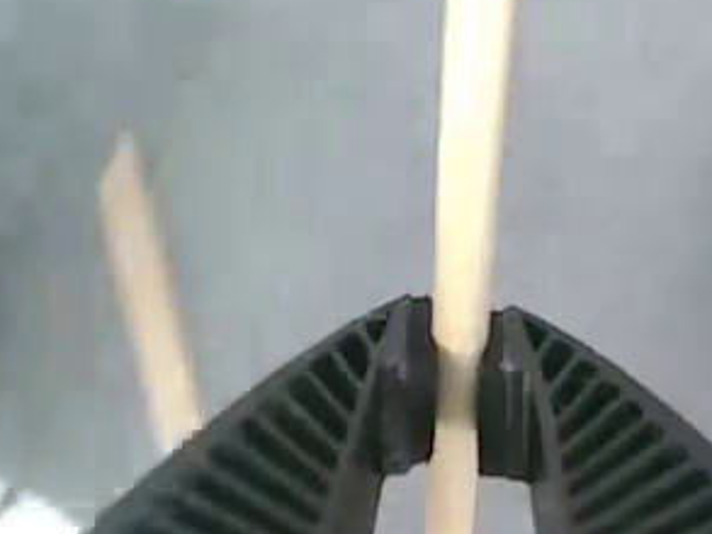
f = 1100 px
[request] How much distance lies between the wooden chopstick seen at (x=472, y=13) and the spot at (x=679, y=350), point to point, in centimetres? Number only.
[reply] 21.0
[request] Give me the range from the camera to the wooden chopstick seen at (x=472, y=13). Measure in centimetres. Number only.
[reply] 10.9
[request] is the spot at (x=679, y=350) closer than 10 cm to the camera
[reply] No
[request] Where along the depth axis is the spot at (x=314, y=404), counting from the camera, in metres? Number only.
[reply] 0.115
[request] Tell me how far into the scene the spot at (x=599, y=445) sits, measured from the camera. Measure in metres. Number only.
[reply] 0.106
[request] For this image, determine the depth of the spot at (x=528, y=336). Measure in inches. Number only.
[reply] 4.8
